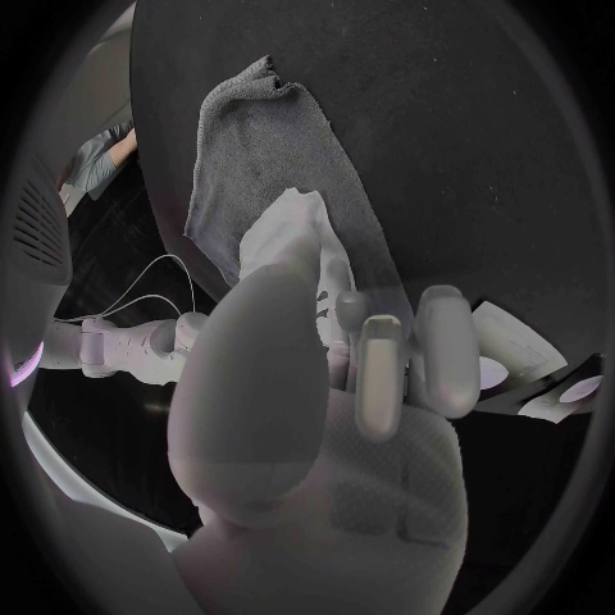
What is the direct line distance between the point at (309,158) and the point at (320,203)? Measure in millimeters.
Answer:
30 mm
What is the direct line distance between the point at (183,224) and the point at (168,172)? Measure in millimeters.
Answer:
99 mm
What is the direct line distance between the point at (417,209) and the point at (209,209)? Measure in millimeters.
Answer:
228 mm
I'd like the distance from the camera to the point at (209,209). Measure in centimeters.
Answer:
19.0 cm
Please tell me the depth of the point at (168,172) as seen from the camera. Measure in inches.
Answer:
6.8 in
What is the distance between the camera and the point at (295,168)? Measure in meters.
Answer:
0.116 m
